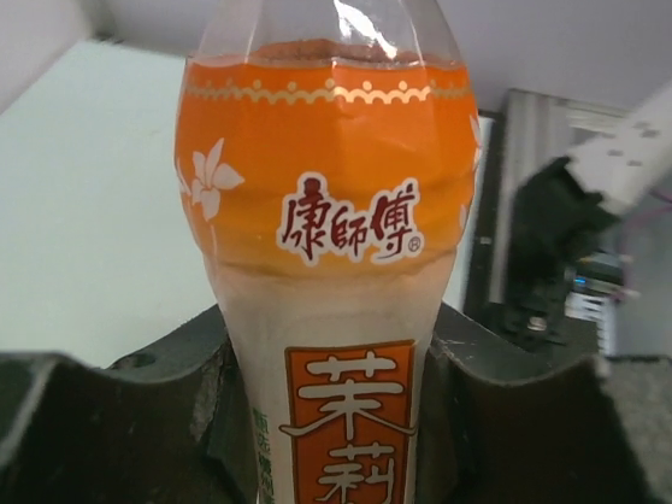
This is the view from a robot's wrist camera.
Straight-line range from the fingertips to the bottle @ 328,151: 8.4 centimeters.
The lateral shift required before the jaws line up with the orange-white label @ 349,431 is 0.4 centimeters to the right.
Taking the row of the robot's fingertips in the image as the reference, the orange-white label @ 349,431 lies below it.
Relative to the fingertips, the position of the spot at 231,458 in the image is lower.
